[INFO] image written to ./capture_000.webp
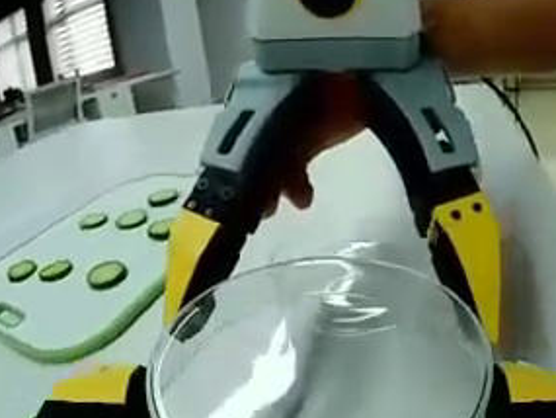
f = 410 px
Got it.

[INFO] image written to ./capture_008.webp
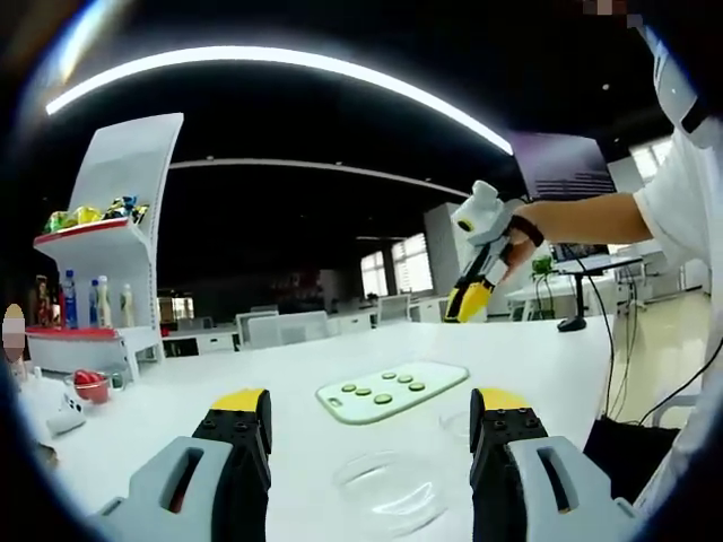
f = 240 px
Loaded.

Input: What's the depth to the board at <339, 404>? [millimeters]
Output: 370 millimetres
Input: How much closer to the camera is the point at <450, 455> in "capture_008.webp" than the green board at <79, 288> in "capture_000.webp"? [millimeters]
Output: 80 millimetres
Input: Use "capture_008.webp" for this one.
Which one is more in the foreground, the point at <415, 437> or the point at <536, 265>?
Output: the point at <415, 437>
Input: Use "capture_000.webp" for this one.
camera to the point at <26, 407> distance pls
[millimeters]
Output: 173 millimetres
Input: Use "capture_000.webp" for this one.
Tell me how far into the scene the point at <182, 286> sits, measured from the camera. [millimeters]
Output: 146 millimetres
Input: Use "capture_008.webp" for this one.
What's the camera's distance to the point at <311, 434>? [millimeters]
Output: 279 millimetres
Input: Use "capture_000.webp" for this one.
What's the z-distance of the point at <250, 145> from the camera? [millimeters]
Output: 174 millimetres
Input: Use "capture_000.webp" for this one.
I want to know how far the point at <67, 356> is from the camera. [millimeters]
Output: 210 millimetres
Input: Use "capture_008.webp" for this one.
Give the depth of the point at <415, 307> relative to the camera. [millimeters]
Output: 3263 millimetres
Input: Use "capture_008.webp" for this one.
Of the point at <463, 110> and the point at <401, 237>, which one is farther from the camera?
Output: the point at <401, 237>
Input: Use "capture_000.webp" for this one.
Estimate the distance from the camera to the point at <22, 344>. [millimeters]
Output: 217 millimetres
